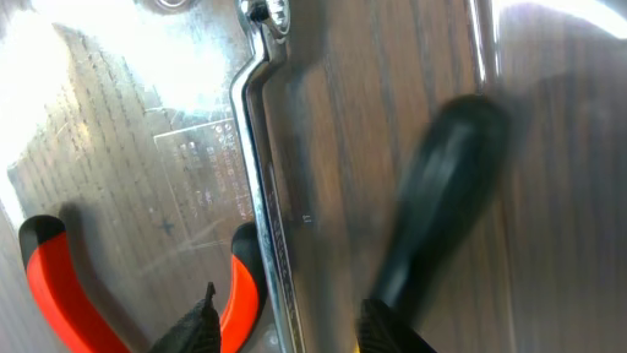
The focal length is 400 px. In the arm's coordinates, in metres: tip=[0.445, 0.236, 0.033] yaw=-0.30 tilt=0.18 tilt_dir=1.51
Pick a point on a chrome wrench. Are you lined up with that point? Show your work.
Chrome wrench: at (262, 0)
Where the gripper would land: (293, 257)
Gap right in the image ≈ -0.009 m
Gap up in the image ≈ 0.079 m
Image right, in the arm's axes = (cos(yaw), sin(yaw)) = (cos(-0.30), sin(-0.30)) = (0.955, -0.296)
Image up, in the arm's axes = (-sin(yaw), cos(yaw)) = (0.296, 0.955)
Move = gap right × image right + gap up × image up = -0.009 × (0.955, -0.296) + 0.079 × (0.296, 0.955) = (0.015, 0.078) m
Target = tip + move = (0.445, 0.236) + (0.015, 0.078) = (0.460, 0.314) m
Distance to move = √(0.015² + 0.078²) = 0.079 m
Lined up (within 0.02 m)? 0.079 ≥ 0.02, so no
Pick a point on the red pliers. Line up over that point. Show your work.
Red pliers: at (75, 320)
Where the gripper would land: (293, 257)
Gap right in the image ≈ -0.073 m
Gap up in the image ≈ -0.021 m
Image right, in the arm's axes = (cos(yaw), sin(yaw)) = (cos(-0.30), sin(-0.30)) = (0.955, -0.296)
Image up, in the arm's axes = (-sin(yaw), cos(yaw)) = (0.296, 0.955)
Move = gap right × image right + gap up × image up = -0.073 × (0.955, -0.296) + (-0.021) × (0.296, 0.955) = (-0.076, 0.002) m
Target = tip + move = (0.445, 0.236) + (-0.076, 0.002) = (0.369, 0.238) m
Distance to move = √((-0.076)² + 0.002²) = 0.076 m
Lined up before moving (within 0.02 m)? 0.076 ≥ 0.02, so no
